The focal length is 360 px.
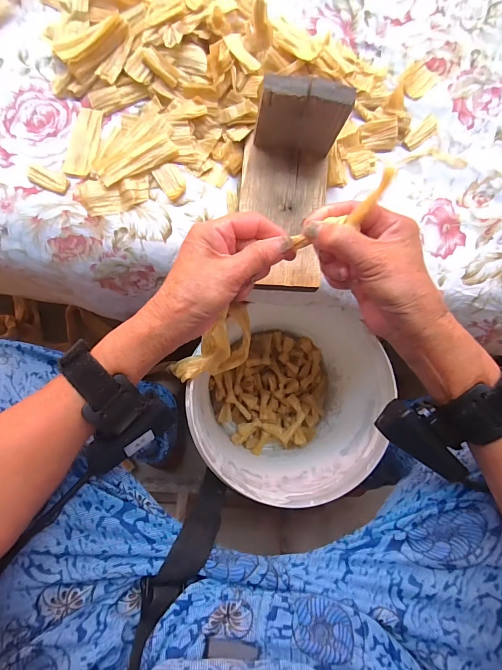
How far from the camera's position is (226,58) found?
34.0 centimetres

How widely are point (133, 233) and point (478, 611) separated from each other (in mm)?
432

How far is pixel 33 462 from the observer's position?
8.53 inches

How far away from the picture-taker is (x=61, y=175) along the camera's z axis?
34.5cm

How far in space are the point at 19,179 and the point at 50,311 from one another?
392 millimetres

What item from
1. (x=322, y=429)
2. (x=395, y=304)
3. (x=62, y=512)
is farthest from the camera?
(x=322, y=429)

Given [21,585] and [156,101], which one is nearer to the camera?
[21,585]

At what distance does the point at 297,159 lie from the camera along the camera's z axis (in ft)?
1.178

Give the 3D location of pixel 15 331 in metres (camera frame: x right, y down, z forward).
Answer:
(-0.428, -0.007, 0.646)

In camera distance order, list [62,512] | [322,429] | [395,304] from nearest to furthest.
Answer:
1. [395,304]
2. [62,512]
3. [322,429]

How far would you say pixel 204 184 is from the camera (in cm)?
35.1

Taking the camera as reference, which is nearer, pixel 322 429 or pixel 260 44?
pixel 260 44

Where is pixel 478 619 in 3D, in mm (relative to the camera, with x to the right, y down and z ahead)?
(175, 219, 273)

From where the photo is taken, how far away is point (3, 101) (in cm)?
34.6

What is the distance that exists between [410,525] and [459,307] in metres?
0.225

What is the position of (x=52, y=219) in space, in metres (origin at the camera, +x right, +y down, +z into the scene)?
(-0.191, -0.111, 0.343)

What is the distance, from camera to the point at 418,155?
1.240ft

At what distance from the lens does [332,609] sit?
0.271 metres

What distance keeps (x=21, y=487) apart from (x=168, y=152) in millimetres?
307

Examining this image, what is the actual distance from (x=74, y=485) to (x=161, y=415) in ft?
0.274

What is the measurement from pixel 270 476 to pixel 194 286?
1.185 ft

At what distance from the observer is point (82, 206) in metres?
0.342

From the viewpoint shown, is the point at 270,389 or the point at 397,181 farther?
the point at 270,389
